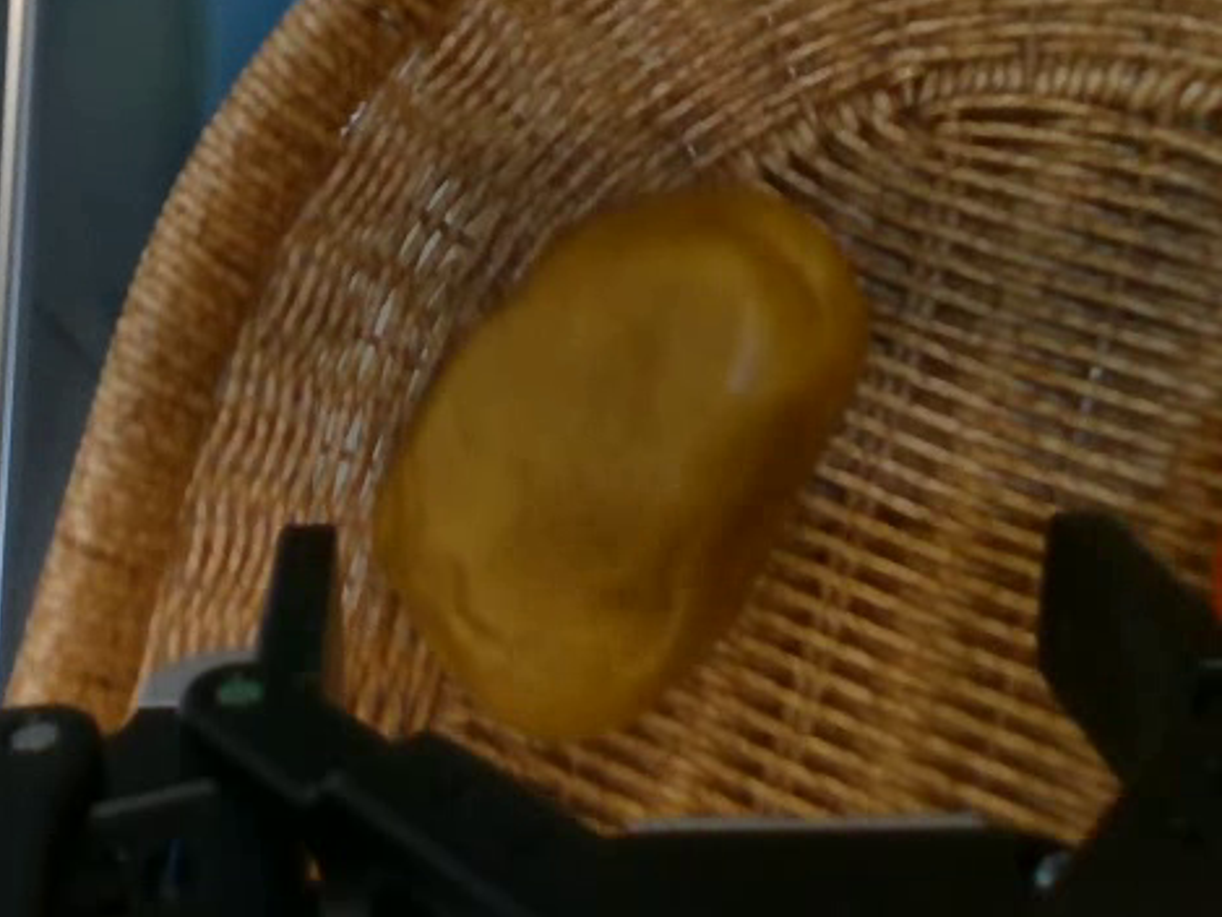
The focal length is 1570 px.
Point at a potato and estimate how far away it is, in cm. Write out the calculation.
Location: (626, 454)
Opposite edges: (467, 690), (767, 196)
Apparent size = sqrt((767 - 467)^2 + (690 - 196)^2) = 578 px
Real size: about 8.7 cm
Distance = focal length * real size / apparent size = 1570 * 8.7 / 578 = 23.6 cm
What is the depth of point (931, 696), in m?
0.254
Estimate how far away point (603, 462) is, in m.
0.227
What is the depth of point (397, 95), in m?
0.257
